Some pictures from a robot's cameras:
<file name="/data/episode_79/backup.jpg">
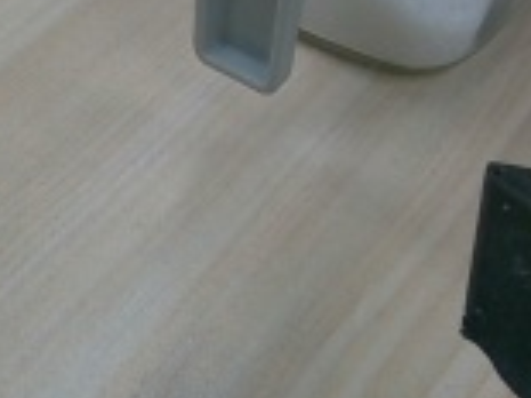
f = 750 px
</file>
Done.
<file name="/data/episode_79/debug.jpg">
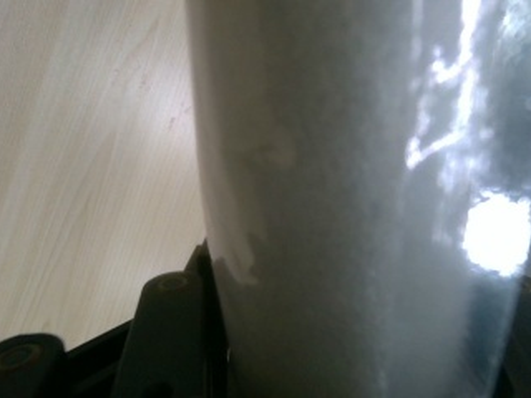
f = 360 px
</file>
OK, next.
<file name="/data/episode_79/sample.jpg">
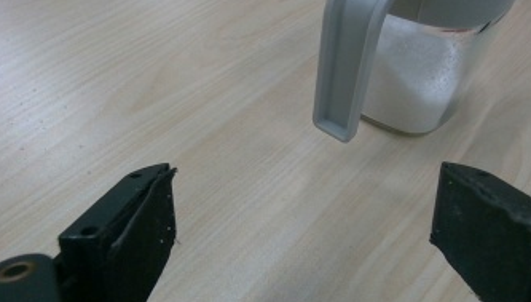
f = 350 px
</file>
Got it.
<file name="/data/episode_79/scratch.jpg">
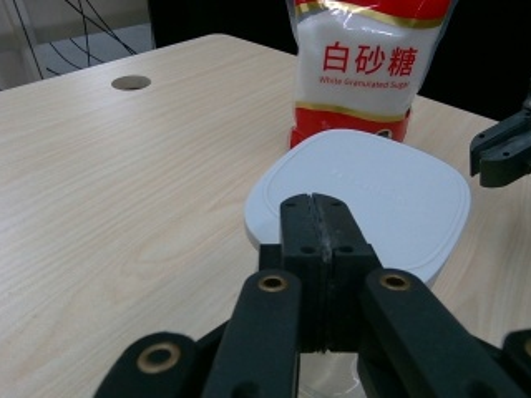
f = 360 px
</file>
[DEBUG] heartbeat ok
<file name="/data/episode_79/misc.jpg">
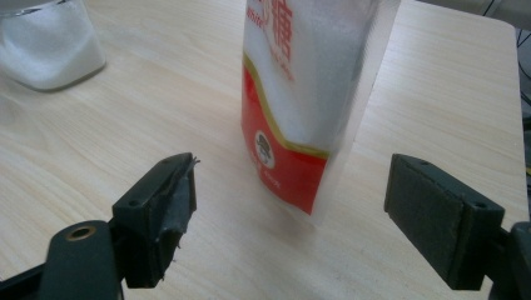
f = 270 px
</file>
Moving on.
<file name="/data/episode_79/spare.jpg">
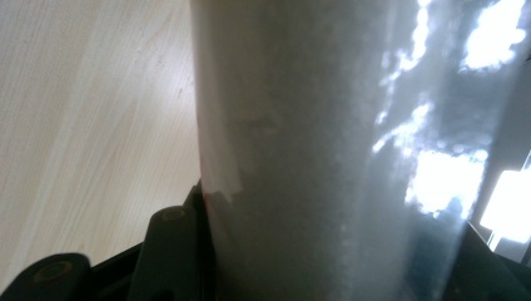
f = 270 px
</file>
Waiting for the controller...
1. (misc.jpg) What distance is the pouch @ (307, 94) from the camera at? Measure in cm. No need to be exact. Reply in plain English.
Seen from the camera, the pouch @ (307, 94) lies at a depth of 11 centimeters.
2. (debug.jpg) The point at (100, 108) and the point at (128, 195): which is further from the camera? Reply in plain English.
Between the point at (100, 108) and the point at (128, 195), the object deeper in the scene is the point at (128, 195).
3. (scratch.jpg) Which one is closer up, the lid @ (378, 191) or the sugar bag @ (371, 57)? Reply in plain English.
Comparing the lid @ (378, 191) and the sugar bag @ (371, 57), the smaller distance from the camera belongs to the lid.
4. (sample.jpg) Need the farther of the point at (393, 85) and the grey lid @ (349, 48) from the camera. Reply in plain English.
Of the two, the point at (393, 85) and the grey lid @ (349, 48), the farther is the point at (393, 85).
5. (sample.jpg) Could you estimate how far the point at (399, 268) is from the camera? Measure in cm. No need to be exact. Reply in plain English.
Seen from the camera, the point at (399, 268) lies at a depth of 15 centimeters.
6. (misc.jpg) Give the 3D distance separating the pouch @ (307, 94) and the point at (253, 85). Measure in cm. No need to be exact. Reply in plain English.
Measured in 3D, the distance from the pouch @ (307, 94) to the point at (253, 85) is 5 centimeters.
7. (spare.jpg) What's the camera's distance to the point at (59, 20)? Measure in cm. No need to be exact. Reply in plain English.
The z-distance from the camera to the point at (59, 20) is 16 centimeters.
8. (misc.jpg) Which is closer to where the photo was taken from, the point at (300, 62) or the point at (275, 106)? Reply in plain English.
Of the point at (300, 62) and the point at (275, 106), the one in front from the camera's view is the point at (300, 62).
